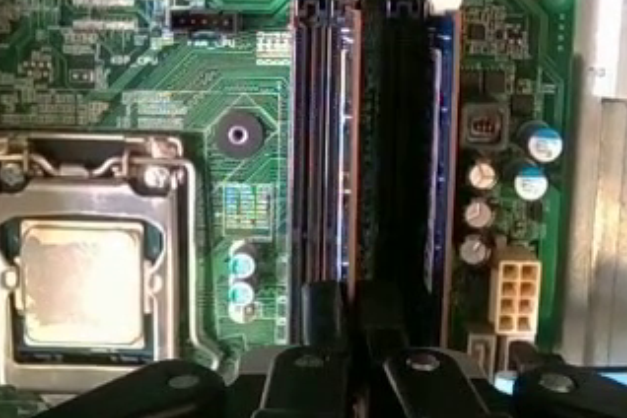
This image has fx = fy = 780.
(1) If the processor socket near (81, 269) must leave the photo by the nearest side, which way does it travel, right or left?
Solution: Left
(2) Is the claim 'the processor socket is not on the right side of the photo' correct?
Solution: Yes
